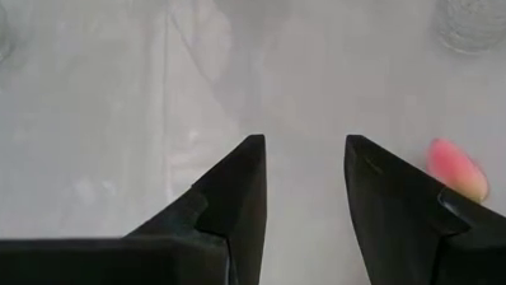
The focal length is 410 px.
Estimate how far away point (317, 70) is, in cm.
33.8
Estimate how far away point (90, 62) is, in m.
0.35
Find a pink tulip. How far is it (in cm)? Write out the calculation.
Position in the image: (454, 168)
Opposite edges: (428, 149), (487, 191)
Span in pixels = √((487 − 428)² + (191 − 149)²) = 72 px
True span ≈ 4.4 cm
Depth = focal length × true span / span in pixels = 410 × 4.4 / 72 = 25.1 cm
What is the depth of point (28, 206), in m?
0.29
